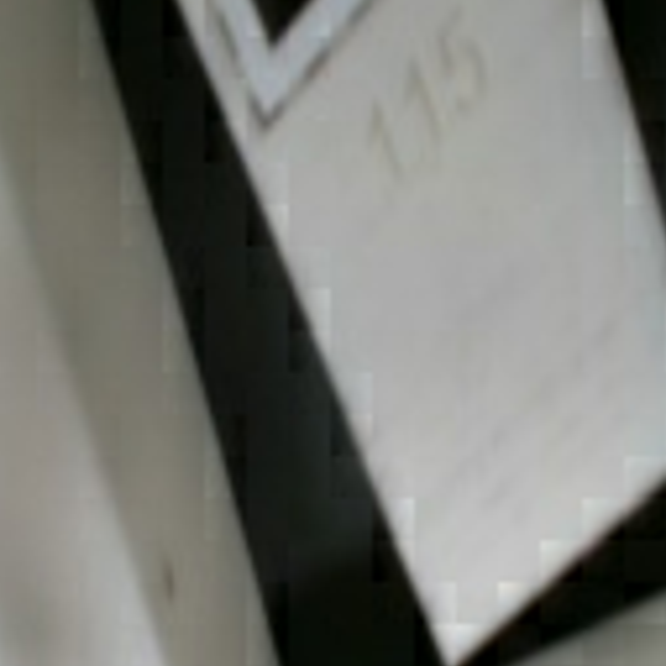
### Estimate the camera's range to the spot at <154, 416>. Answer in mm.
97

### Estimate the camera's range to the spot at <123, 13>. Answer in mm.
101

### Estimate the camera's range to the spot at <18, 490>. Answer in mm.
84

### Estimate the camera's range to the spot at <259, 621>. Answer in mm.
119

